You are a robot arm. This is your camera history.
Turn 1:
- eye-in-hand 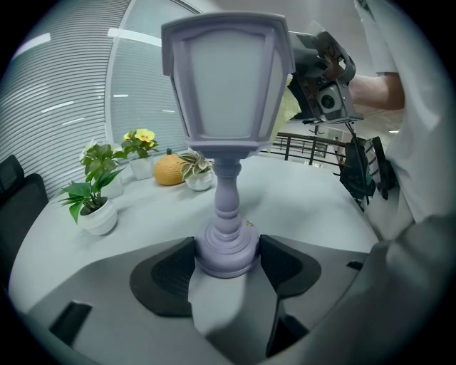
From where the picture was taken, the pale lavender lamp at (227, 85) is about 3 cm away.
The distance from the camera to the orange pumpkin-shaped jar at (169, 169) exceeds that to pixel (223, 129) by 19 cm.
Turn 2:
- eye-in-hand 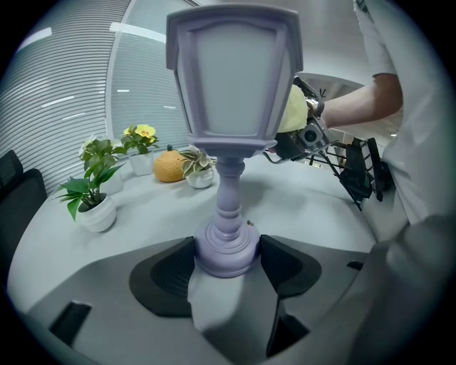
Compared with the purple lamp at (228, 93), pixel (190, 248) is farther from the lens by 6 cm.
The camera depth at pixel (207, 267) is 8 cm.
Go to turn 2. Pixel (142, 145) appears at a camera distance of 25 cm.
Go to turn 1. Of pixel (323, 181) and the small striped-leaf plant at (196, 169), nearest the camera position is the small striped-leaf plant at (196, 169).
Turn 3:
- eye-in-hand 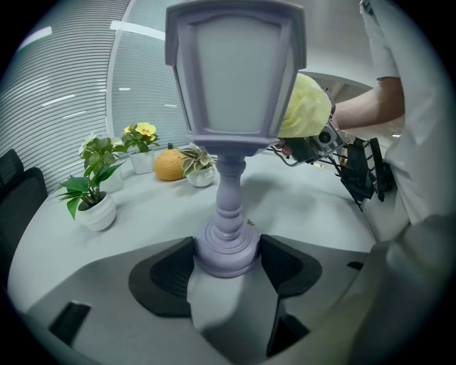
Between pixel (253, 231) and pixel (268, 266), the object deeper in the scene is pixel (253, 231).
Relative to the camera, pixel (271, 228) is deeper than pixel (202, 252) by 3 cm.
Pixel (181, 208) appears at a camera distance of 16 cm.
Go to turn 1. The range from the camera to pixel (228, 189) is 7 cm.
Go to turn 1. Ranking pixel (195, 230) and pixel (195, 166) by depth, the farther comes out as pixel (195, 166).
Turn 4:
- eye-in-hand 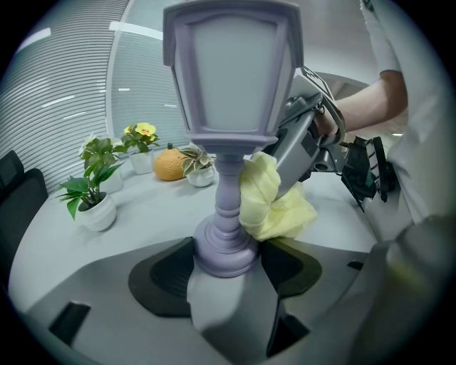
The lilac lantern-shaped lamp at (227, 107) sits 3 cm from the camera.
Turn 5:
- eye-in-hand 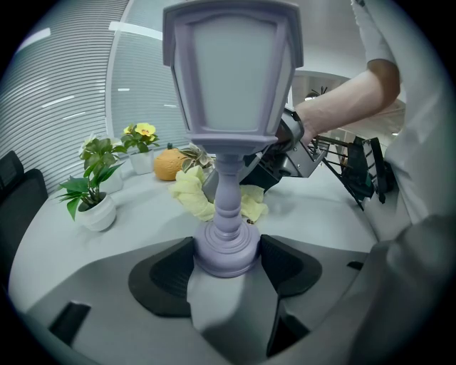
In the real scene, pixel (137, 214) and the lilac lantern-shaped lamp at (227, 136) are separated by 19 cm, point to point.
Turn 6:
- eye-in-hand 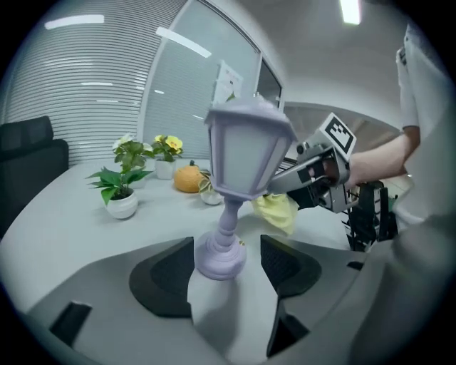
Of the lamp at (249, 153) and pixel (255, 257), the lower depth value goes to the lamp at (249, 153).
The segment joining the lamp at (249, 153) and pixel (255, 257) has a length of 16 cm.
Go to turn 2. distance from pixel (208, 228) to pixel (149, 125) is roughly 84 cm
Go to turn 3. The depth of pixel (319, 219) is 14 cm.
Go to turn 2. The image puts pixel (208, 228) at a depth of 10 cm.
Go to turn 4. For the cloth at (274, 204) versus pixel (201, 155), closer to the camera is the cloth at (274, 204).
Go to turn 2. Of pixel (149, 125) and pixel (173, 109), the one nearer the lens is pixel (149, 125).
